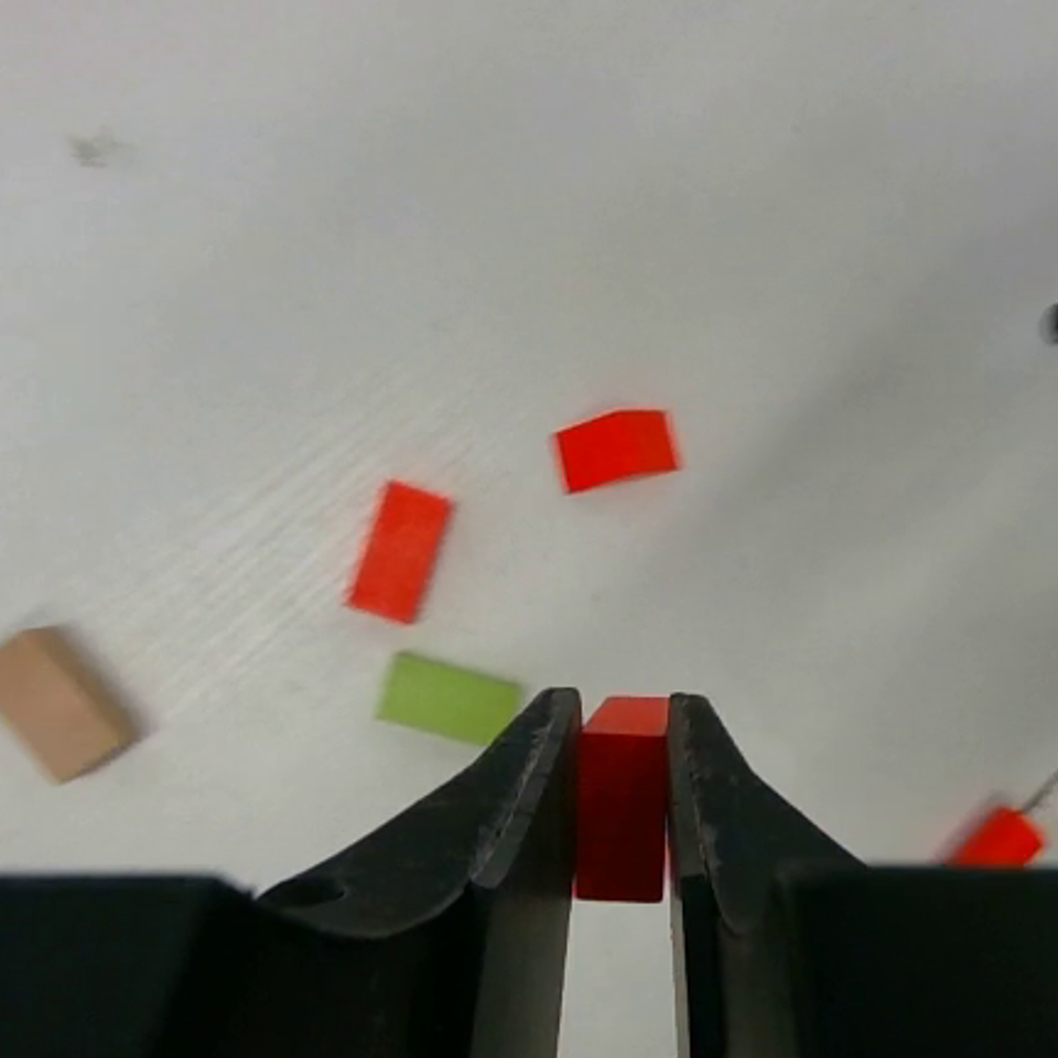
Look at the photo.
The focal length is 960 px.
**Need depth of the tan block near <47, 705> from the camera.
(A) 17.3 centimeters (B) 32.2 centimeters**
(B)

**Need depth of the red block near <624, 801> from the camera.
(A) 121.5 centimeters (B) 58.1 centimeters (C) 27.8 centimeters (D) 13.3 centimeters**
(D)

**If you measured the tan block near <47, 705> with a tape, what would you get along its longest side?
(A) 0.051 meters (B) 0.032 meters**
(A)

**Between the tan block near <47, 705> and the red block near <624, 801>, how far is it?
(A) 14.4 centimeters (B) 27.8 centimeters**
(B)

